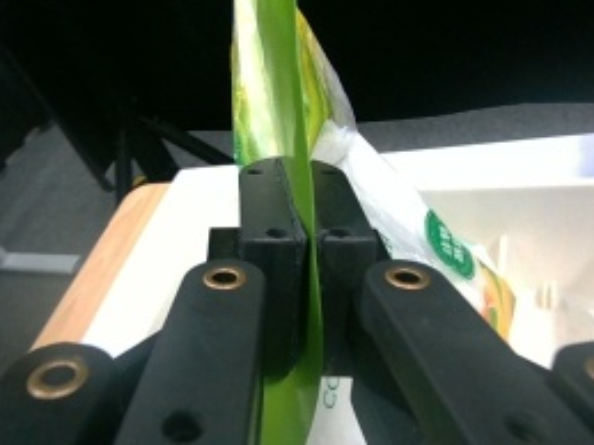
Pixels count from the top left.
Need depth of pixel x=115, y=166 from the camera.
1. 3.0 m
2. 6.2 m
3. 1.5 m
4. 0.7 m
3
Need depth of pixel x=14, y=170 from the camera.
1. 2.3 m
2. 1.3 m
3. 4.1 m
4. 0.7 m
1
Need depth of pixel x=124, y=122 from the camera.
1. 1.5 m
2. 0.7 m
1
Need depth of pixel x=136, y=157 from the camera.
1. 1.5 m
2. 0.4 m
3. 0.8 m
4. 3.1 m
1
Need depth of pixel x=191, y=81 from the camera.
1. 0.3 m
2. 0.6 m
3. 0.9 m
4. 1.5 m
4
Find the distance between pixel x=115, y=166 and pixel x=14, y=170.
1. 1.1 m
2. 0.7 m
1
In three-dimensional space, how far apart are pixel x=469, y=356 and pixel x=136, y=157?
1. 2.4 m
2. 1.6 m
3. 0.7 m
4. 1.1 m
2
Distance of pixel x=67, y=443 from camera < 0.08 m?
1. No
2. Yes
2
